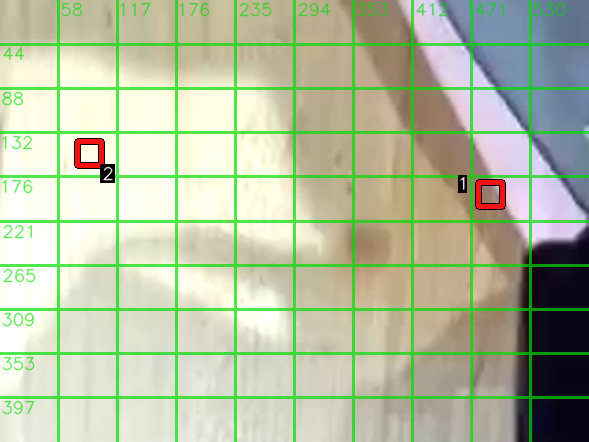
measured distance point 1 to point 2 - 9.6 cm.
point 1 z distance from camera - 25.1 cm.
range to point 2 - 24.6 cm.
